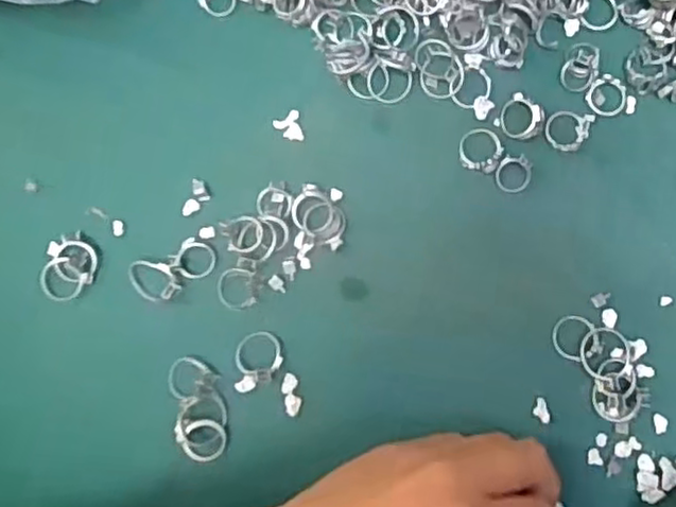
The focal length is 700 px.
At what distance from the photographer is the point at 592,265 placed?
32.6cm

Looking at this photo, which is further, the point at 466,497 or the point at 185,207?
the point at 185,207

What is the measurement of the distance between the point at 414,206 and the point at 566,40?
116mm

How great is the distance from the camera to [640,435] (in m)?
0.315

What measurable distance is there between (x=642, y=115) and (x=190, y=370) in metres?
0.249

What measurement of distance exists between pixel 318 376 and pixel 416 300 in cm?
5.6

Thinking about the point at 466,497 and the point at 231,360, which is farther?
the point at 231,360

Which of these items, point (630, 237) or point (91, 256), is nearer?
point (630, 237)

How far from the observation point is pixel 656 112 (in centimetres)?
32.6

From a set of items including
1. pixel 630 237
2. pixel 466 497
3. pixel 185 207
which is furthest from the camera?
pixel 185 207

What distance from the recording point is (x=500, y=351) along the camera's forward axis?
1.095ft

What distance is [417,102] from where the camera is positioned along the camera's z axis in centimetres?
34.9

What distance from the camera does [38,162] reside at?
1.242 feet

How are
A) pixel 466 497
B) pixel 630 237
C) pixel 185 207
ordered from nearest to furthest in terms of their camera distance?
1. pixel 466 497
2. pixel 630 237
3. pixel 185 207

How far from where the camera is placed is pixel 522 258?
0.333 meters

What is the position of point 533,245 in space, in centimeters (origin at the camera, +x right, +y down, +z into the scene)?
(9.4, -0.3, 33.2)

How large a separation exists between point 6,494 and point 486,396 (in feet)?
0.721

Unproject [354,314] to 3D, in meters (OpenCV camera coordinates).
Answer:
(0.010, 0.028, 0.347)

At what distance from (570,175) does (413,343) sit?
0.111 metres

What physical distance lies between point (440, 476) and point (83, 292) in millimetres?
197

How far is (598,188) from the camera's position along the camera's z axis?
1.083ft

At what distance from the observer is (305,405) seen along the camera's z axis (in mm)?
345

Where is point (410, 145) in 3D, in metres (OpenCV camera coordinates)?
(0.036, -0.054, 0.348)
